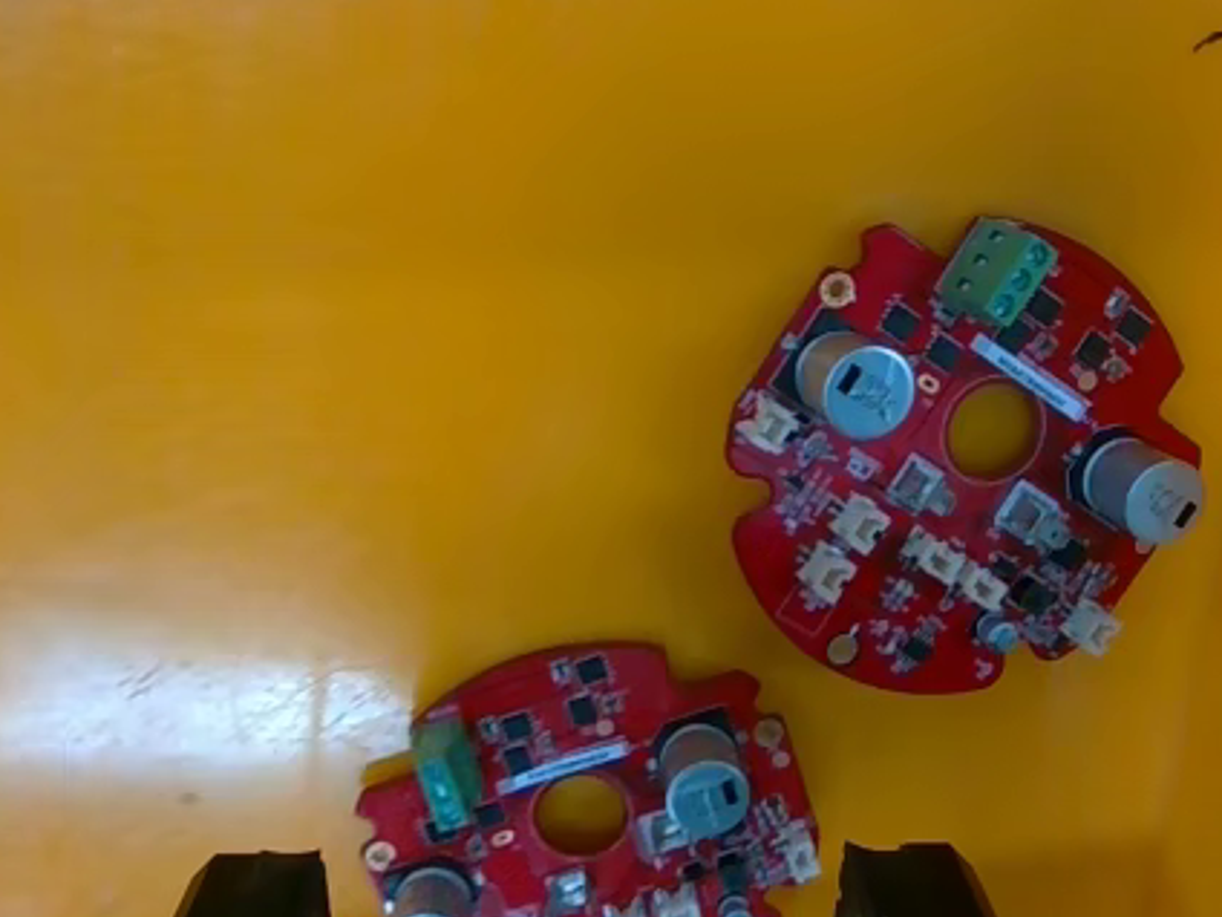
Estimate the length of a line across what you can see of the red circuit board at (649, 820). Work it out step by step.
True size ≈ 9.0 cm
Edges: (385, 904), (800, 773)
Apparent size = √((800 - 385)² + (904 - 773)²) = 435 px
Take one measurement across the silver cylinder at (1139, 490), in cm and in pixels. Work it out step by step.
True size ≈ 1.6 cm
Edges: (1121, 528), (1160, 450)
Apparent size = √((1160 - 1121)² + (528 - 450)²) = 87 px
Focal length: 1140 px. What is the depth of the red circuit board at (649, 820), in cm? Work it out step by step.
Depth = focal length × true size / apparent size = 1140 × 9.0 / 435 = 23.6 cm
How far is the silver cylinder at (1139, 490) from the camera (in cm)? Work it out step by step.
Depth = focal length × true size / apparent size = 1140 × 1.6 / 87 = 21.0 cm
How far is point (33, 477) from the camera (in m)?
0.20
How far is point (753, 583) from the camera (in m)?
0.21
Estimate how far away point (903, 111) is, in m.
0.20
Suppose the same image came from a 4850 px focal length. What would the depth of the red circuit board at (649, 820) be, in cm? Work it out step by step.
Depth = focal length × true size / apparent size = 4850 × 9.0 / 435 = 100.3 cm
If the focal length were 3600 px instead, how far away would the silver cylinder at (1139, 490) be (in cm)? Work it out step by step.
Depth = focal length × true size / apparent size = 3600 × 1.6 / 87 = 66.2 cm
